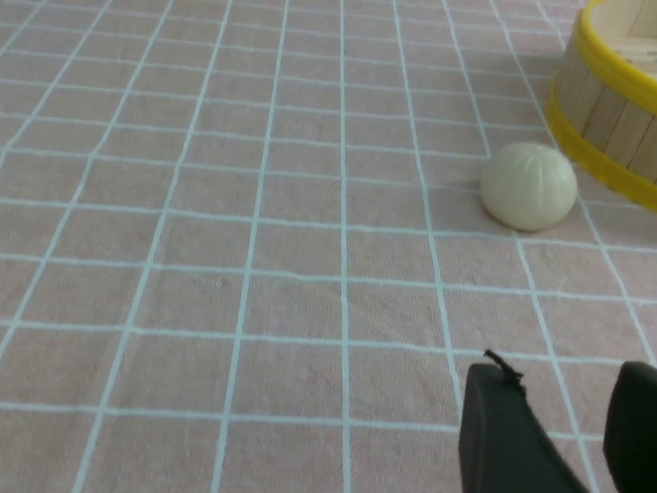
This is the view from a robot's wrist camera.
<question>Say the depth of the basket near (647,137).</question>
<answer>It's about 14.1 inches away.</answer>
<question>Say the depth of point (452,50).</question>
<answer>It's about 20.1 inches away.</answer>
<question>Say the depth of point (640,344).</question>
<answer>It's about 11.6 inches away.</answer>
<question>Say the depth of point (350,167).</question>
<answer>It's about 14.8 inches away.</answer>
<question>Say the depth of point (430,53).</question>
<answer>It's about 19.8 inches away.</answer>
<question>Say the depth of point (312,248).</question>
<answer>It's about 12.6 inches away.</answer>
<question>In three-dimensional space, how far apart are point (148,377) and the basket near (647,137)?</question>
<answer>The distance is about 11.8 inches.</answer>
